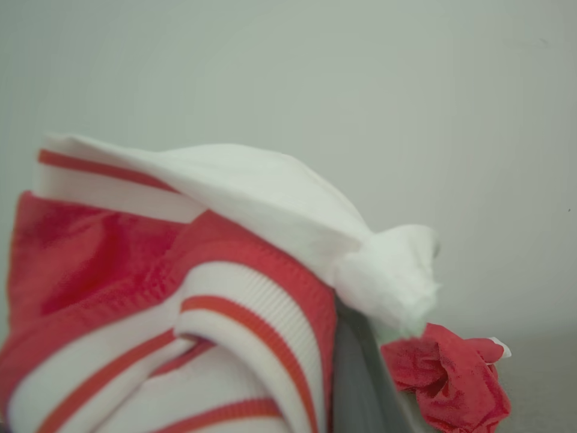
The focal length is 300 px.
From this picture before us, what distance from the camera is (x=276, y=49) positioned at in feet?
1.66

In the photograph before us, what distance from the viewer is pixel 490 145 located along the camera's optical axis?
19.90 inches

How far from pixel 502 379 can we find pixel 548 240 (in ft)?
1.14

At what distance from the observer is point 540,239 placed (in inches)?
20.96

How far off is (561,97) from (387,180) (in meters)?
0.35

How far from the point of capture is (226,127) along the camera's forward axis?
53.7 cm

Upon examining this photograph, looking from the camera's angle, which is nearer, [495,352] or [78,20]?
[495,352]

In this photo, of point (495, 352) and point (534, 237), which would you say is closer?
point (495, 352)

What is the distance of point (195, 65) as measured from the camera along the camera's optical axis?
1.709 ft

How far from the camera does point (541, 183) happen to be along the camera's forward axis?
510 millimetres

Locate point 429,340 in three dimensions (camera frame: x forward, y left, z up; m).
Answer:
(0.303, -0.158, -0.139)

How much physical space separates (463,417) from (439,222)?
1.175ft

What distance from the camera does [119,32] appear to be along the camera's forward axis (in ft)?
1.70

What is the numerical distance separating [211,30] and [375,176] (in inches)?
14.45

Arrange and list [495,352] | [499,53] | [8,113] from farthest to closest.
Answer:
[8,113]
[499,53]
[495,352]

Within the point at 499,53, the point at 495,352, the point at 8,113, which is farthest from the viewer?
the point at 8,113

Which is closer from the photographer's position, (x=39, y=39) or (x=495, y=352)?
(x=495, y=352)

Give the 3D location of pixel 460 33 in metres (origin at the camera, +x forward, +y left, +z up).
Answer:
(0.475, -0.289, 0.310)

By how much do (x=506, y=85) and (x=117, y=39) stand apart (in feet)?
2.21

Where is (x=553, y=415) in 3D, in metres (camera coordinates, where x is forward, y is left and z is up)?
(0.281, -0.312, -0.234)

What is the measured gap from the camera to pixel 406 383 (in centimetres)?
33.5

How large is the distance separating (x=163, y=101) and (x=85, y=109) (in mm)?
142

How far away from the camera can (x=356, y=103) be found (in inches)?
20.17
